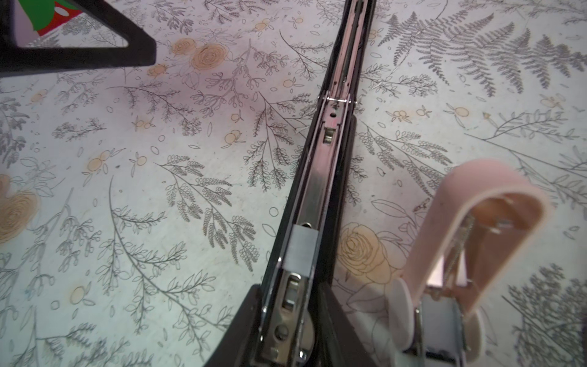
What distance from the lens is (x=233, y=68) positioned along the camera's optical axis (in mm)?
200

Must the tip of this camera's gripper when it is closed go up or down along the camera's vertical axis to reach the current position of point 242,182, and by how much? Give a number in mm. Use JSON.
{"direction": "up", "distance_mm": 48}

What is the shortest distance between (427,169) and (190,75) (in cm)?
22.1

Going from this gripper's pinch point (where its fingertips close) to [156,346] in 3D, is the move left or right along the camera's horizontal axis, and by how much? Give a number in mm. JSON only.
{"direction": "left", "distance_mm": 70}

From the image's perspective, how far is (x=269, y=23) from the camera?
0.743ft

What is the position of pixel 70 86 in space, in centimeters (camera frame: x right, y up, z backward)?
(-23.6, 9.2, -22.0)

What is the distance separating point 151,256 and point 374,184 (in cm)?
14.9

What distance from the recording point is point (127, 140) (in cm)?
17.7

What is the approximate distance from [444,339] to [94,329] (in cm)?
17.7

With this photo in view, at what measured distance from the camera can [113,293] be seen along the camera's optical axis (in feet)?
0.406

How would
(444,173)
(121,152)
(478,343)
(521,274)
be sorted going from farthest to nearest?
(121,152) → (444,173) → (521,274) → (478,343)

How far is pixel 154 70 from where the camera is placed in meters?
0.215

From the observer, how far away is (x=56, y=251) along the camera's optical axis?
0.140 metres

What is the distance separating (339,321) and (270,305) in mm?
30

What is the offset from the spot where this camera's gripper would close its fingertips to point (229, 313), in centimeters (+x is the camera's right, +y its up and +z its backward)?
(-3.2, -1.9, -1.8)

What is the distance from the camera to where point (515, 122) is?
140 mm

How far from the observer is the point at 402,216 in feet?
0.402

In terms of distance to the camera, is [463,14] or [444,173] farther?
[463,14]

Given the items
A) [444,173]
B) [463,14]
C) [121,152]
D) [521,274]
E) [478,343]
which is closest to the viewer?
[478,343]

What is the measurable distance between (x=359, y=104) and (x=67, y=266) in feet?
0.758

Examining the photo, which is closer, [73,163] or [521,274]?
[521,274]

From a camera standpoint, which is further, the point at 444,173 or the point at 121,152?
the point at 121,152

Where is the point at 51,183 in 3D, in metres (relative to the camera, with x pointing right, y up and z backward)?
(-0.194, -0.004, -0.166)

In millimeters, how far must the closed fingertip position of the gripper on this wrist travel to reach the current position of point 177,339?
68

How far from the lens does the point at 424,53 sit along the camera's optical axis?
17.9cm

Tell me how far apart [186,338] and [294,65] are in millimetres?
205

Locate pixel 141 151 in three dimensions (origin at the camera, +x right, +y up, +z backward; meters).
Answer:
(-0.122, 0.021, -0.169)
